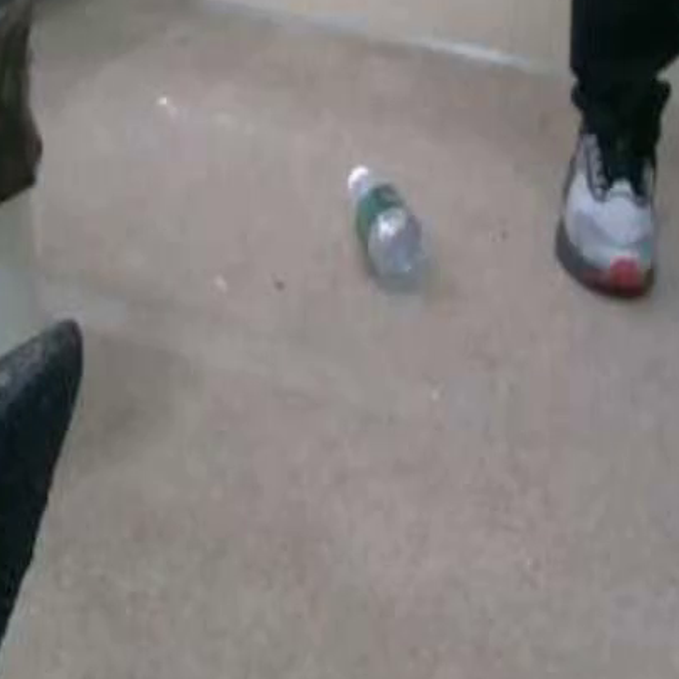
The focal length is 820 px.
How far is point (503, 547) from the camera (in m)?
0.617
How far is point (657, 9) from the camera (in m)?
0.920
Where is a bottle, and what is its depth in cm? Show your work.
Pixel: (387, 229)
Endpoints: (362, 166), (412, 286)
Apparent size = sqrt((412 - 362)^2 + (286 - 166)^2) = 130 px
Actual size: about 14.5 cm
Distance from the camera = focal length * actual size / apparent size = 820 * 14.5 / 130 = 91.5 cm
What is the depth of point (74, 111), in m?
1.148
